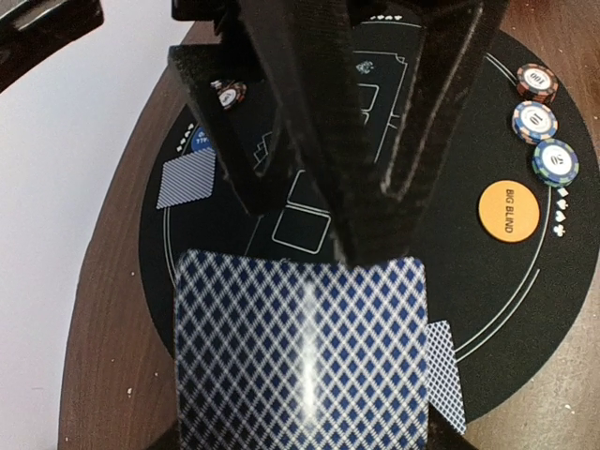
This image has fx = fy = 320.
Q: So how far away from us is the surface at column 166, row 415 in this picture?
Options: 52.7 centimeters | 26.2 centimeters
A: 26.2 centimeters
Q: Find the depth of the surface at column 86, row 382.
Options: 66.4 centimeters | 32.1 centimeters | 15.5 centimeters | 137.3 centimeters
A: 32.1 centimeters
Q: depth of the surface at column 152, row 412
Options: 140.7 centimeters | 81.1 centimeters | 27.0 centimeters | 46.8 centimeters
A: 27.0 centimeters
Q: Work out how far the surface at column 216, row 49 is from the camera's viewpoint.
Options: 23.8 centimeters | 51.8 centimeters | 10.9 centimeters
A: 10.9 centimeters
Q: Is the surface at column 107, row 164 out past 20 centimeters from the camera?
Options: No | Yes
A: Yes
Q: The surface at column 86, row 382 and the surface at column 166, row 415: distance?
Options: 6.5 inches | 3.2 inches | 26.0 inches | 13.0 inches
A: 6.5 inches
